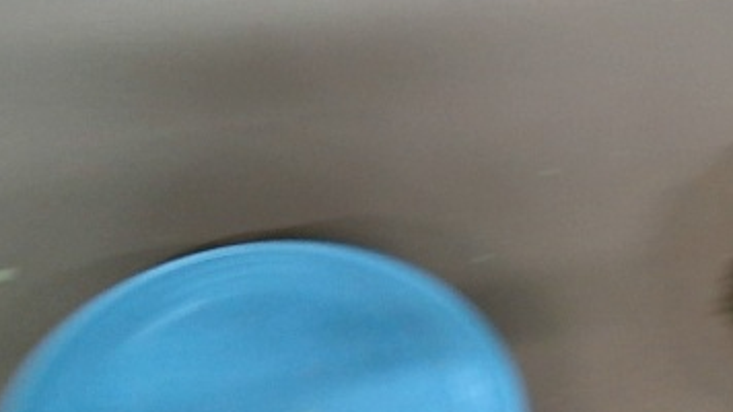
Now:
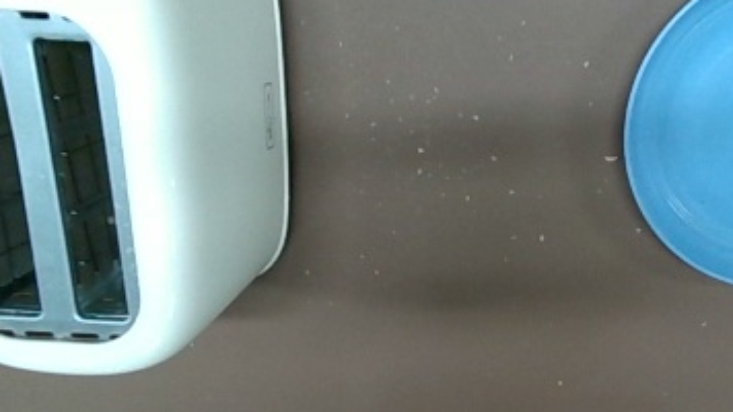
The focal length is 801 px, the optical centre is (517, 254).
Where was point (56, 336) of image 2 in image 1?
out of view
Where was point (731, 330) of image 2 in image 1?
out of view
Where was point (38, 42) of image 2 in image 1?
out of view
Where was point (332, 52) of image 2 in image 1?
out of view
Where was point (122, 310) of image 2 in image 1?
out of view
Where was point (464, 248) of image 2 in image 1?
out of view
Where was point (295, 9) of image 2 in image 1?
out of view
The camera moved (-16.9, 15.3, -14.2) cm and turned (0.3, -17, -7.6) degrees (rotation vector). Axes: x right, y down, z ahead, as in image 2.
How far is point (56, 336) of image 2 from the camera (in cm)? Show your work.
In image 1: out of view, so can't triangulate
Depth ≈ 37.6 cm
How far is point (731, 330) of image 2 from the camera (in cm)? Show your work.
In image 1: out of view, so can't triangulate
Depth ≈ 54.1 cm
